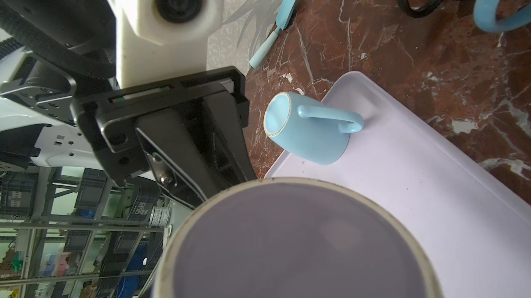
the light-blue mug at pixel 310,128 side relative to gripper (left/right): Right
tool tip to the light-blue mug at pixel 310,128 along axis: 186 mm
